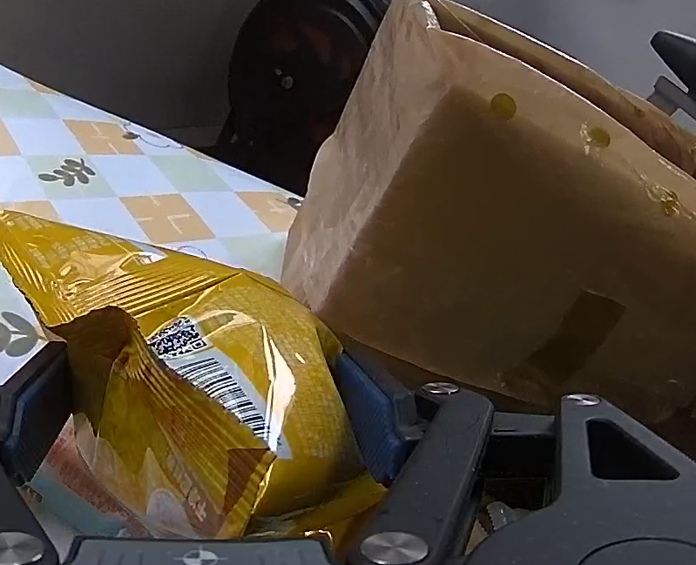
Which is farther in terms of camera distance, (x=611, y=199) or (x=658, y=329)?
(x=658, y=329)

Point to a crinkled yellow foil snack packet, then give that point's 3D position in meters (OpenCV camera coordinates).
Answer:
(215,382), at (-0.024, 0.019, 0.117)

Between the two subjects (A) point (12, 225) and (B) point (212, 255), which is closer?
(A) point (12, 225)

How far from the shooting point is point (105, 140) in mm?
495

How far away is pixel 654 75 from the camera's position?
119.4 cm

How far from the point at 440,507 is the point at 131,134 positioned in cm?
51.0

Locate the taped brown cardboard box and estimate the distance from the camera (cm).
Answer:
(546, 243), 27.3 cm

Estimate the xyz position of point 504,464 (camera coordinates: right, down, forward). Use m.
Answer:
(0.026, 0.029, 0.100)

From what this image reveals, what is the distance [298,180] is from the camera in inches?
55.29

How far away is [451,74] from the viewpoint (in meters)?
0.240

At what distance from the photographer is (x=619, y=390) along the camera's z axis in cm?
32.1

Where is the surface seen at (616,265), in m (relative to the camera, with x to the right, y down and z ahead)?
(0.122, -0.004, 0.276)

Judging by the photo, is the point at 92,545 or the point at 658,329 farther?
the point at 658,329

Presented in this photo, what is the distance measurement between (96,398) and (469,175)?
180 mm

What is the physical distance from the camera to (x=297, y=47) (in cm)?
132.2

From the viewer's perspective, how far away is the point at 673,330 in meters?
0.298

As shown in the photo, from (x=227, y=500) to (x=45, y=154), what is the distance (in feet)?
1.340

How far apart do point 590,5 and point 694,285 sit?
1175 millimetres

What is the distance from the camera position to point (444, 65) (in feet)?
0.790
